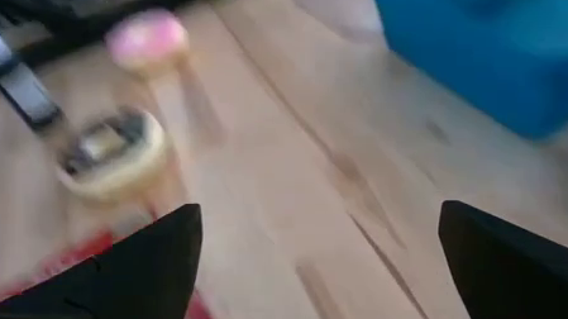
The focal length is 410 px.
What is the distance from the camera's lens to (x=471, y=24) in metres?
0.236

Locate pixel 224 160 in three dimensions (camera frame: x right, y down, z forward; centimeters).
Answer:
(-4.4, 0.0, 31.0)

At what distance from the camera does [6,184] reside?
0.356m

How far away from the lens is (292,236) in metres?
0.247

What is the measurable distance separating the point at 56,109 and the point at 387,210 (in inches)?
13.11

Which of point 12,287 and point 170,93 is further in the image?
point 170,93

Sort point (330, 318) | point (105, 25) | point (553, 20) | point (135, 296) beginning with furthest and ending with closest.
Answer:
point (105, 25) → point (553, 20) → point (330, 318) → point (135, 296)

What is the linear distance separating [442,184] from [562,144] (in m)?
0.077

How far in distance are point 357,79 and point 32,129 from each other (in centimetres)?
31.0

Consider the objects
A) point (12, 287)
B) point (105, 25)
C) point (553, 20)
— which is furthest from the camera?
point (105, 25)

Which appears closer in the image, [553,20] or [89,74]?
[553,20]

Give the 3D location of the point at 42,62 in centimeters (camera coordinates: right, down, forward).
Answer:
(-29.6, -11.9, 50.6)

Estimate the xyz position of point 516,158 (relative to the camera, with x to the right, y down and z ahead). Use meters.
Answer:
(0.142, 0.000, 0.245)

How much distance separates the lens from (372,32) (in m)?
0.382

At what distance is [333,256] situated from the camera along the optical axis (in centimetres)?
23.1

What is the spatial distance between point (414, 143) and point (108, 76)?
34.1 cm

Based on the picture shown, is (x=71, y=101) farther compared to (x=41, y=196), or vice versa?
(x=71, y=101)

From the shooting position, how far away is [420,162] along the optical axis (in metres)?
0.262

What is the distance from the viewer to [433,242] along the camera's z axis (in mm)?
222

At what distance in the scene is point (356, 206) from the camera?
250mm

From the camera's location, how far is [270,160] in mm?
297

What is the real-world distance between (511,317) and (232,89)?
1.060ft

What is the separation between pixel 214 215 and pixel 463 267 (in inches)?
7.86
